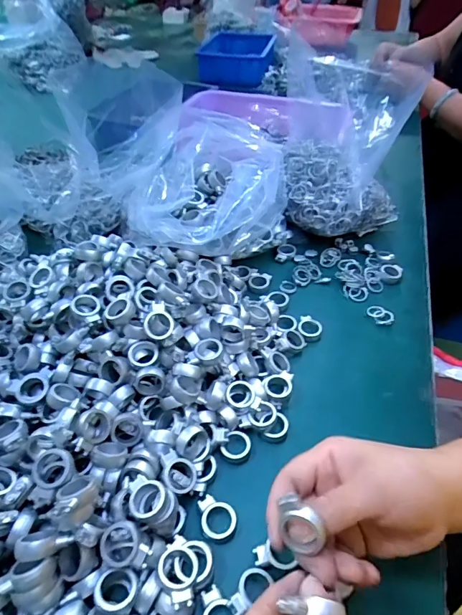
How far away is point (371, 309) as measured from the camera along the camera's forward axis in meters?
0.466

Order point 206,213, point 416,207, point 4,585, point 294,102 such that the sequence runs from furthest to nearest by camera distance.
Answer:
point 294,102 → point 416,207 → point 206,213 → point 4,585

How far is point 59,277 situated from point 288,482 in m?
0.286

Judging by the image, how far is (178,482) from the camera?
11.96 inches

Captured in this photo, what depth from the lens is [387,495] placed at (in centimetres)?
22.9

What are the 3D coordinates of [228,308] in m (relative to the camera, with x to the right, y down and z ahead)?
(-0.003, 0.001, 0.403)

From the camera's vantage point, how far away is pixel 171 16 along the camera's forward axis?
5.149ft

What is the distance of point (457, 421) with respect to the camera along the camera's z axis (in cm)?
64.7

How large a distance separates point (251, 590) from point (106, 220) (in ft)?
1.460

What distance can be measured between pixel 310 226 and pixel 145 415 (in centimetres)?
31.6

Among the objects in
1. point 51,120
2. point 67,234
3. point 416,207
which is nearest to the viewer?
point 67,234

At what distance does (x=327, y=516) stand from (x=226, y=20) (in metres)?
1.316

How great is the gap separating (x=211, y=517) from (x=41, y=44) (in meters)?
1.163

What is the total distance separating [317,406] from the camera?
0.380 metres

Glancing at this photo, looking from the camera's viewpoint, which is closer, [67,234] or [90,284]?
[90,284]

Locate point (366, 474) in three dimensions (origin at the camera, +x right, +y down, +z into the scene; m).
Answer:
(0.081, 0.099, 0.239)

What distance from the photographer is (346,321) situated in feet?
1.493

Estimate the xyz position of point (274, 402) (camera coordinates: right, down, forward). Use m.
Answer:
(0.040, 0.087, 0.370)

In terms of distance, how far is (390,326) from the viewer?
1.478 feet

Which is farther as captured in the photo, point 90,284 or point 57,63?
point 57,63

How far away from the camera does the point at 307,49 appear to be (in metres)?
1.046

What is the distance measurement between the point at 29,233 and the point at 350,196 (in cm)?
44.6

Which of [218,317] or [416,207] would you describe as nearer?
[218,317]
